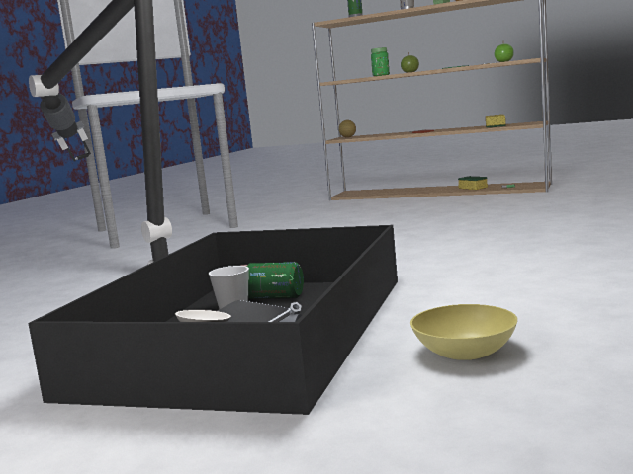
For the bowl at 464,327 versus the jar at 275,280, closer to the camera is the bowl.
The straight-line distance between the jar at 275,280 and the cup at 229,284 is nine centimetres.
The cup at 229,284 has a depth from the camera of one hundred thirty centimetres.
